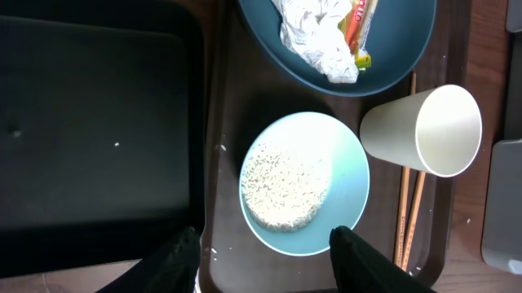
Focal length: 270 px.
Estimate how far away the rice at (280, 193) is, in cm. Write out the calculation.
Real span ≈ 7.5 cm
Opposite edges: (268, 229), (295, 151)
Span in the image = sqrt((295 - 268)^2 + (229 - 151)^2) = 83 px
Distance from the camera = focal length * real span / span in the image = 270 * 7.5 / 83 = 24.4 cm
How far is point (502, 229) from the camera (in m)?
0.339
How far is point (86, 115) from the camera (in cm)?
20.7
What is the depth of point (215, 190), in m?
0.242
